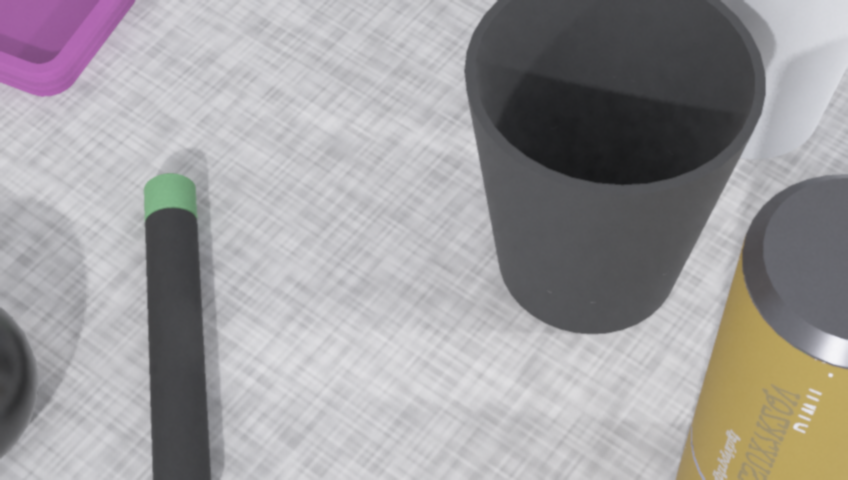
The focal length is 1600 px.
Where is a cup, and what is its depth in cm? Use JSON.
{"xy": [606, 127], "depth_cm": 51.0}
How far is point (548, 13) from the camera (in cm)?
47.1
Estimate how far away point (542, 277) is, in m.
0.477
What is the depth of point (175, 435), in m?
0.465
